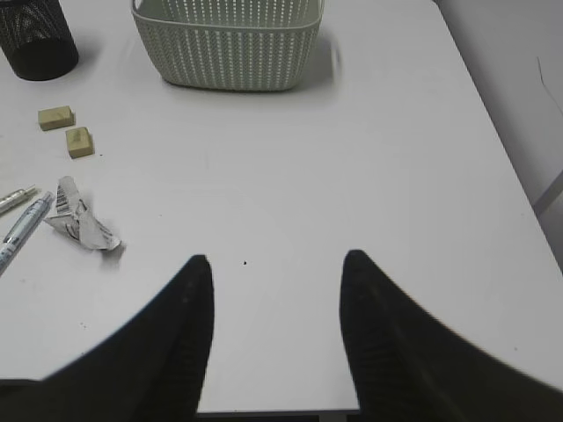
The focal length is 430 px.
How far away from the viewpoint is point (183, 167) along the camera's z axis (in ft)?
1.437

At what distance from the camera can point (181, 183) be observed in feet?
1.395

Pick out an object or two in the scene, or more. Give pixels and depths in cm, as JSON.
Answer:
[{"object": "basket", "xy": [230, 45], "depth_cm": 45.1}, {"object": "paper", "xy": [82, 221], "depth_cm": 37.7}]

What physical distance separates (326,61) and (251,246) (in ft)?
0.944

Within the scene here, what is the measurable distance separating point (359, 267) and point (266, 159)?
1.140ft

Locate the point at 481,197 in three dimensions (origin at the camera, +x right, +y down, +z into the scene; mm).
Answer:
(194, 3, 425)

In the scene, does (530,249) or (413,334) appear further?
(530,249)

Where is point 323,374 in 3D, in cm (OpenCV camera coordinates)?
(2.9, 13.2, 32.0)

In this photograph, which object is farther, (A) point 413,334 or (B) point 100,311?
(B) point 100,311

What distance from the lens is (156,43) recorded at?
1.513 feet

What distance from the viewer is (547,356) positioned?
33.3 centimetres

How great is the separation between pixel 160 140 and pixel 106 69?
144mm

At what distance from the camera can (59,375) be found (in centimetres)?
6.6

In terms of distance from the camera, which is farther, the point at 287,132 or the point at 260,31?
the point at 287,132

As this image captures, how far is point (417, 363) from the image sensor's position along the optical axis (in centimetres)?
7.0

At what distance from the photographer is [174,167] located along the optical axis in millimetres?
438

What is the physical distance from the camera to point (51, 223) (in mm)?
384

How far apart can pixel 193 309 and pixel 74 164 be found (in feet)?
1.293
